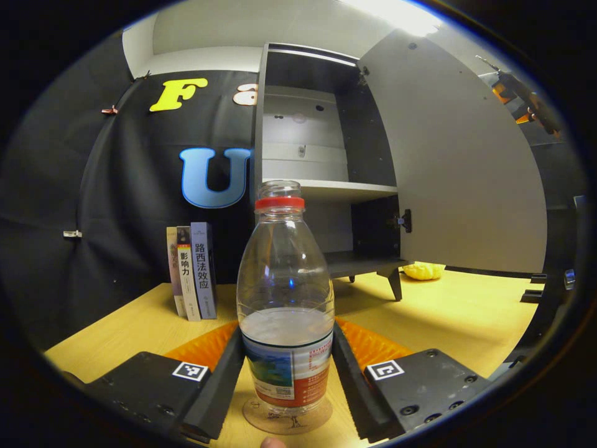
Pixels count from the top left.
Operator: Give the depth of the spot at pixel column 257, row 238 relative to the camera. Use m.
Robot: 0.112 meters.
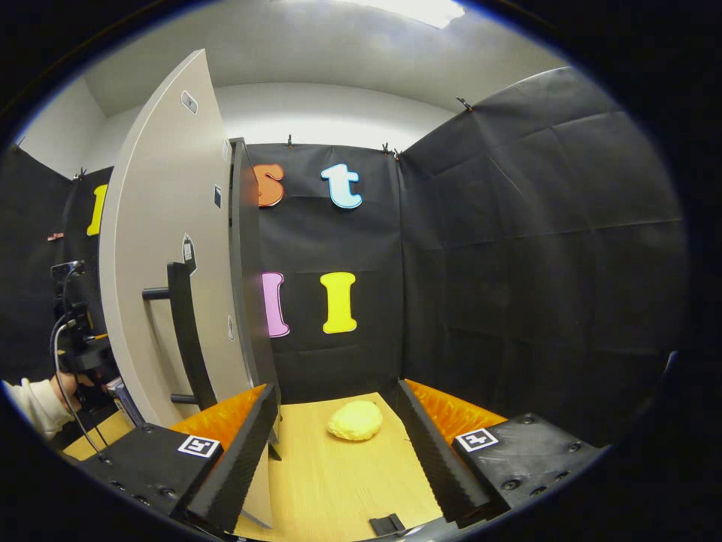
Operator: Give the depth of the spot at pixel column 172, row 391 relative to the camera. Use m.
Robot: 0.122 meters.
